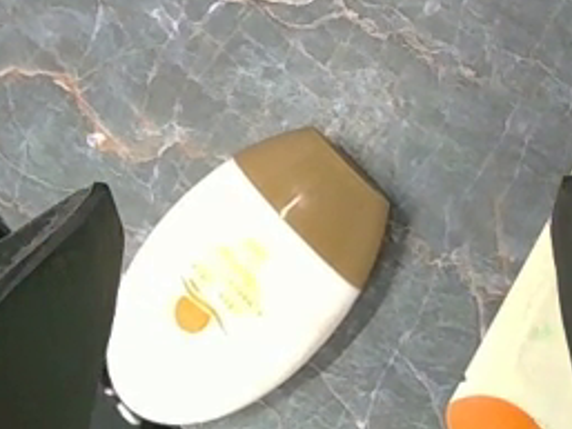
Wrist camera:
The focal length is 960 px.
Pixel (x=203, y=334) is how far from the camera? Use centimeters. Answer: 28.7 cm.
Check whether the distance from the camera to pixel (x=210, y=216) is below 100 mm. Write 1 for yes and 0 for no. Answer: 0
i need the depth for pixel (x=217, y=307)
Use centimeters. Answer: 28.5 cm.
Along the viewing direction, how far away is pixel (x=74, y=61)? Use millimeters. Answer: 335 mm.
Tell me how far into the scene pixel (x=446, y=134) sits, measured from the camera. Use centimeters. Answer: 29.5 cm.
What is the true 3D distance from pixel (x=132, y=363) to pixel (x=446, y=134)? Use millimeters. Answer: 117 mm.
